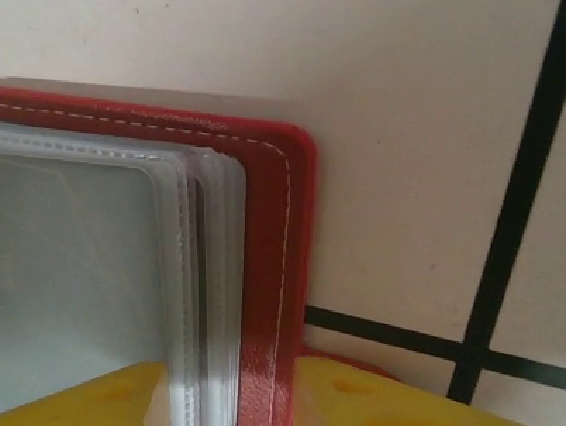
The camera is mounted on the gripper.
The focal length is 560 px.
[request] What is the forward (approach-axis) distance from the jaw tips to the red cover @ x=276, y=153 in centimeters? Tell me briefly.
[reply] Approximately 1.2 centimetres.
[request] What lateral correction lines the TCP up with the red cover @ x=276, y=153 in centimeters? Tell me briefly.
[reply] Should be 0.7 centimetres to the right.
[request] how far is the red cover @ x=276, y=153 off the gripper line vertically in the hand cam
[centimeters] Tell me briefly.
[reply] About 3.8 centimetres up.
